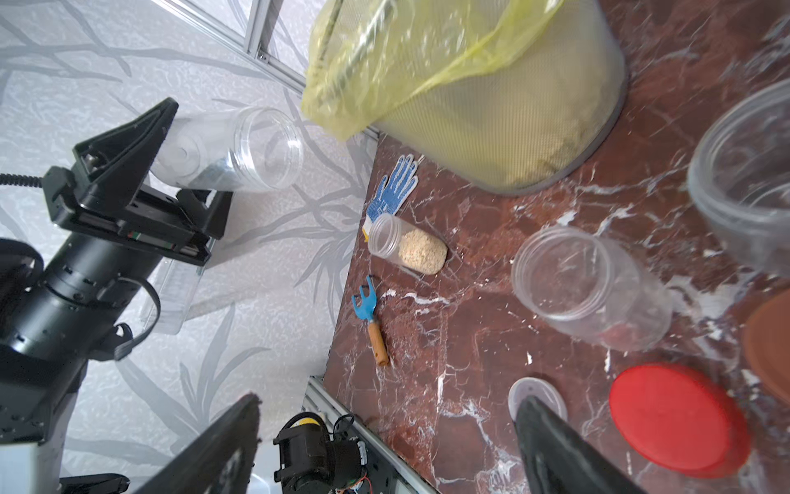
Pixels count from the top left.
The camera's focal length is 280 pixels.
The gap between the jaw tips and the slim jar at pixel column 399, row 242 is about 32.5cm.
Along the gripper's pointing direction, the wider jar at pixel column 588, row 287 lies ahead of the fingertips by 8.9cm.
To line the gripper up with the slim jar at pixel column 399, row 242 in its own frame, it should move 1.7cm right and 8.9cm down.
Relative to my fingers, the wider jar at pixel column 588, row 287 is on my right.
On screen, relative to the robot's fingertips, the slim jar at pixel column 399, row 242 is higher.
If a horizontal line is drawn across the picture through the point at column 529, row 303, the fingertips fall below it.
